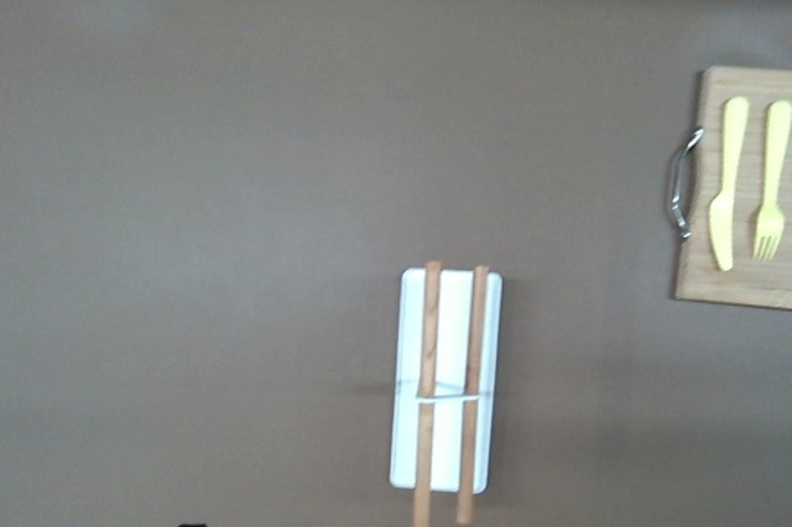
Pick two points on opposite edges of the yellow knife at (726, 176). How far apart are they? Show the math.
Actual span ≈ 17.1 cm
Edge pixels: (718, 265), (735, 97)
Apparent span = √((735 - 718)² + (265 - 97)²) = 169 px
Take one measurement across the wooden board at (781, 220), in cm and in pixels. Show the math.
Actual span ≈ 23.9 cm
Edge pixels: (776, 306), (790, 72)
Apparent span = √((790 - 776)² + (306 - 72)²) = 234 px
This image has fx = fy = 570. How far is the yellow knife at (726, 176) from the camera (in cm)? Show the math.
Depth = focal length · actual span / apparent span = 570 · 17.1 / 169 = 57.7 cm
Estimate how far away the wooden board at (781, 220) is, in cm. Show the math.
Depth = focal length · actual span / apparent span = 570 · 23.9 / 234 = 58.2 cm
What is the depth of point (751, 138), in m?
0.579
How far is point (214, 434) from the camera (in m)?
0.642
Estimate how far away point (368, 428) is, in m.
0.633
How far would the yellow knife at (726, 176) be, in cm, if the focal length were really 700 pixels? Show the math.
Depth = focal length · actual span / apparent span = 700 · 17.1 / 169 = 70.8 cm
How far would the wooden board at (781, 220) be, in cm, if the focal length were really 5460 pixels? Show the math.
Depth = focal length · actual span / apparent span = 5460 · 23.9 / 234 = 557.7 cm
